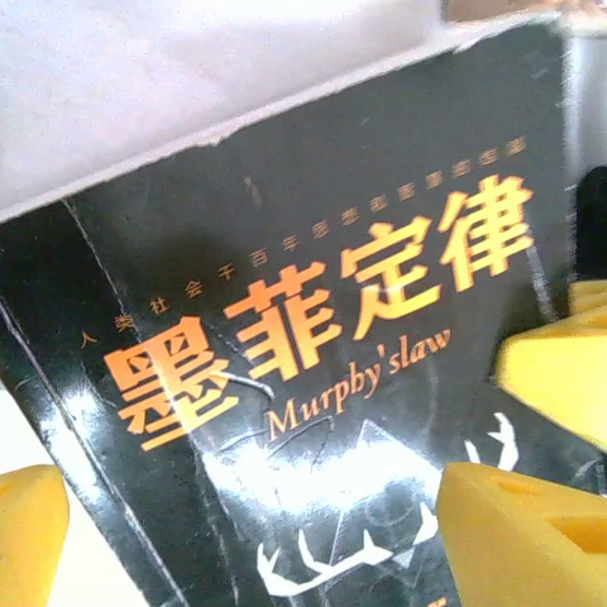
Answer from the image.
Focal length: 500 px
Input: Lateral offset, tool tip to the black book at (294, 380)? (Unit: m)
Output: right 0.011 meters
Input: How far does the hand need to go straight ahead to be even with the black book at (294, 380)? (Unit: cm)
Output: 3.6 centimeters
